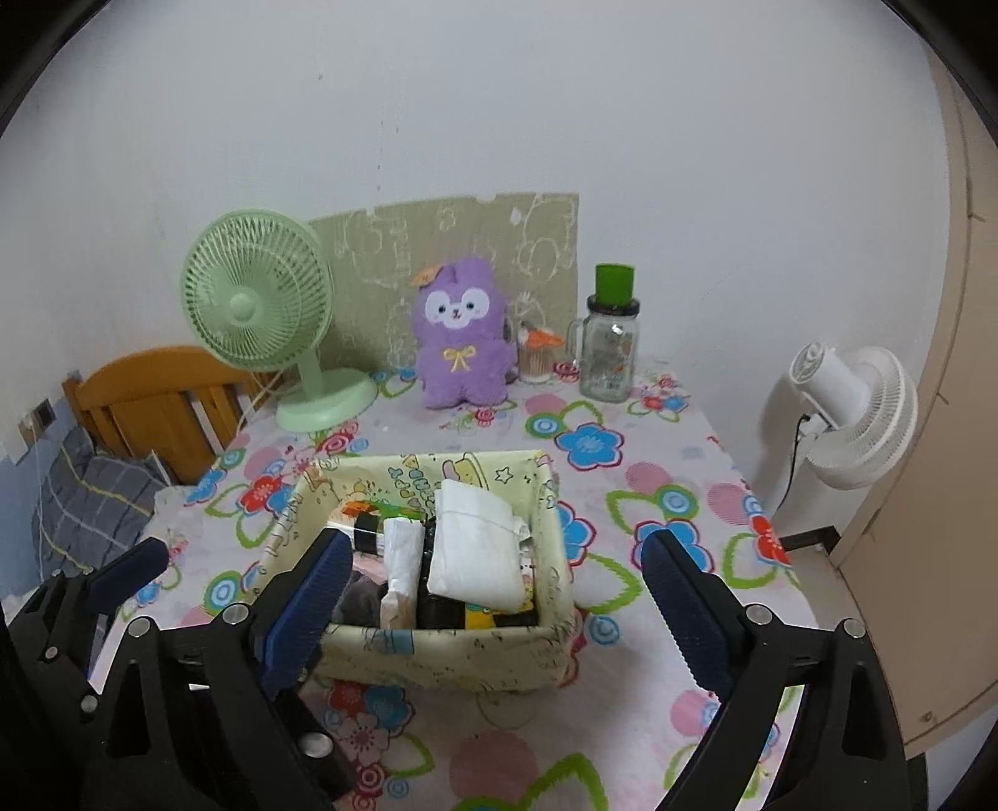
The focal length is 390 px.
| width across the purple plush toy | 0.127 m. |
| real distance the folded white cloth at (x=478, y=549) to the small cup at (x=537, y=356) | 0.372 m. |
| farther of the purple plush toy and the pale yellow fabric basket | The purple plush toy. |
